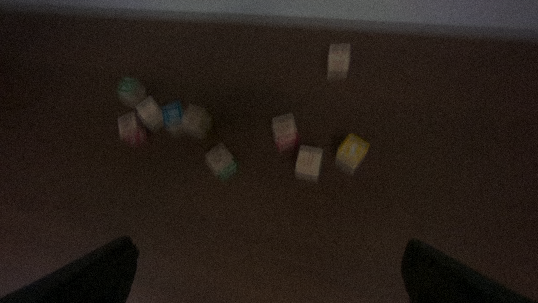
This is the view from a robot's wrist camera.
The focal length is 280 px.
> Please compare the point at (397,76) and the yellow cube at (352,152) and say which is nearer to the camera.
yellow cube at (352,152)
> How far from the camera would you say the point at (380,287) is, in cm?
32.0
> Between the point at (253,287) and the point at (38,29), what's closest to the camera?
point at (253,287)
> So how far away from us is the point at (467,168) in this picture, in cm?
35.5
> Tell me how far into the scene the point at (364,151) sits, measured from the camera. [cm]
35.2
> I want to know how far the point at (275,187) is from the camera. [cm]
38.7
